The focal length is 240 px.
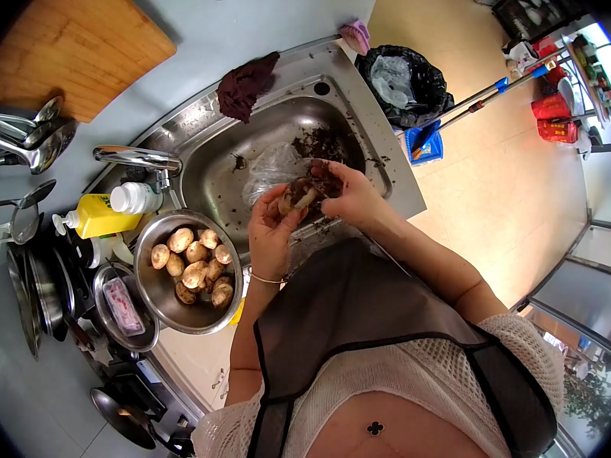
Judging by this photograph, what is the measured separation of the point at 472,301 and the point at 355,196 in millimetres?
214

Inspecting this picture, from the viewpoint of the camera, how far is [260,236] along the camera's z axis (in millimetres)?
307

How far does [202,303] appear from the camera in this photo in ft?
1.69

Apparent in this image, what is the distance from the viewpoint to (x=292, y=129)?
0.66 metres

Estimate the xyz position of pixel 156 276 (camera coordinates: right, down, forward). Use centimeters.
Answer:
(-37.1, 11.5, 49.2)

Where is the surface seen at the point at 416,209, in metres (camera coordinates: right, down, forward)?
(0.267, -0.049, 0.520)

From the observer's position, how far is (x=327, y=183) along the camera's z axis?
326 millimetres

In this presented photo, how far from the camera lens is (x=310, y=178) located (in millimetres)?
301

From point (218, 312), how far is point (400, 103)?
1.03m

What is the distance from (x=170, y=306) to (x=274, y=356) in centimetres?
39.4

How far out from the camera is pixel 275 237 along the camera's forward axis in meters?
0.31

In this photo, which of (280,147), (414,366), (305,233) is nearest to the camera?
(414,366)

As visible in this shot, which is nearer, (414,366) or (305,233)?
(414,366)

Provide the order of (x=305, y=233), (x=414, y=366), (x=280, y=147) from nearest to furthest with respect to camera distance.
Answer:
(x=414, y=366), (x=305, y=233), (x=280, y=147)

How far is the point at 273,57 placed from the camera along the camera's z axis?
0.43 meters

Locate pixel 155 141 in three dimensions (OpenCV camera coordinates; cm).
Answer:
(-39.5, -23.2, 49.6)

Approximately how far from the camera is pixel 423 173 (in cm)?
123.2

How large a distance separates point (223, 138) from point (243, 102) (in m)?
0.18

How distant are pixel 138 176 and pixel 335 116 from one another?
568 mm

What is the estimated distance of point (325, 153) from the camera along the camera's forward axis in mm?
653

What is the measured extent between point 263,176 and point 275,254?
13.04 inches
